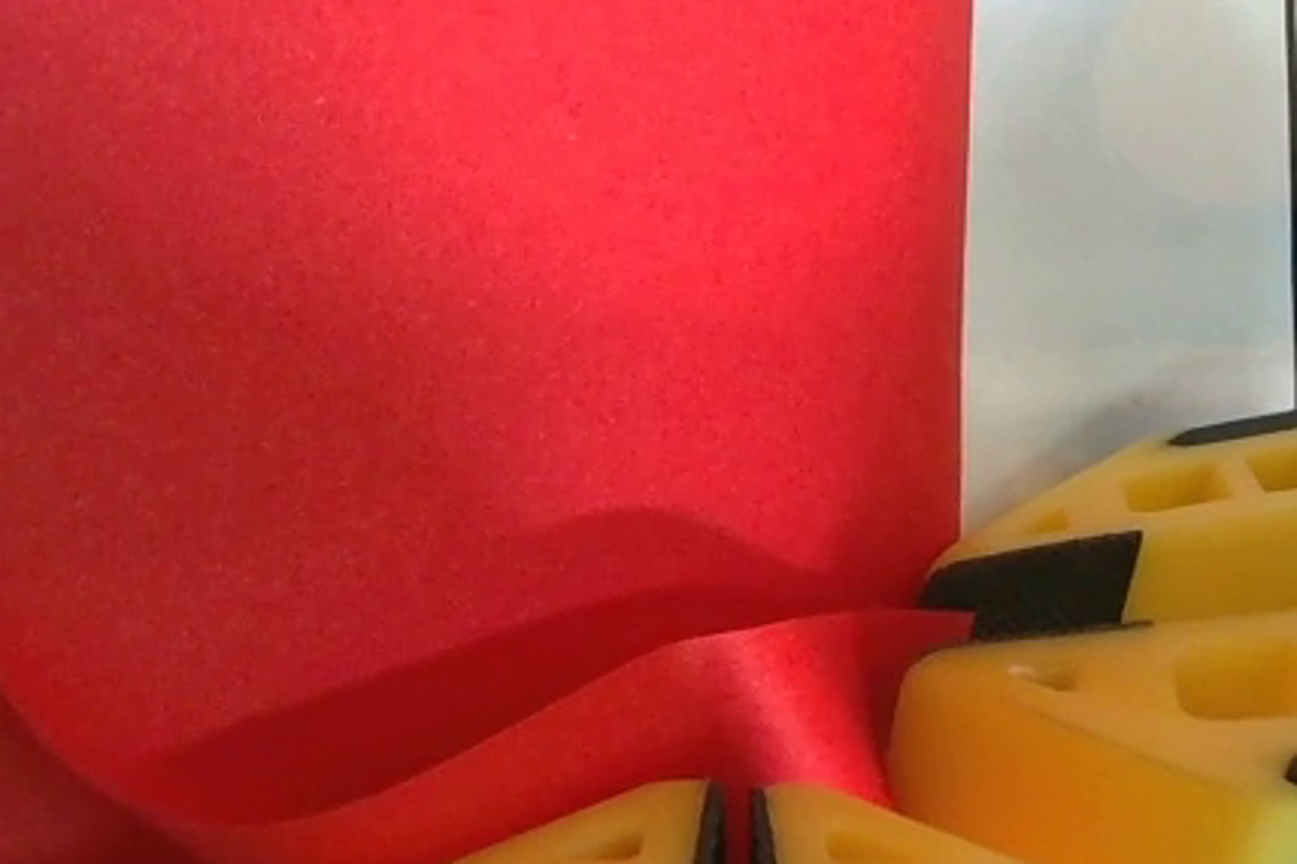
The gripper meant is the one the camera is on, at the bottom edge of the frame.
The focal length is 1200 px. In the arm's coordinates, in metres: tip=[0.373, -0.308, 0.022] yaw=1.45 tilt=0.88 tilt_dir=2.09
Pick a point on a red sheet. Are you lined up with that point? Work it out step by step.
Red sheet: at (434, 74)
Where the gripper would land if it went straight down: (646, 804)
Offset right in the picture ≈ -0.021 m
Offset up in the picture ≈ 0.058 m
Picture right, in the arm's axes = (cos(yaw), sin(yaw)) = (cos(1.45), sin(1.45)) = (0.121, 0.993)
Picture up, in the arm's axes = (-sin(yaw), cos(yaw)) = (-0.993, 0.121)
Move = offset right * picture right + offset up * picture up = -0.021 * (0.121, 0.993) + 0.058 * (-0.993, 0.121) = (-0.060, -0.014) m
New position = tip + move = (0.373, -0.308) + (-0.060, -0.014) = (0.313, -0.322) m
Distance to move = sqrt((-0.060)^2 + (-0.014)^2) = 0.062 m
Lined up (within 0.02 m)? 0.062 >= 0.02, so no
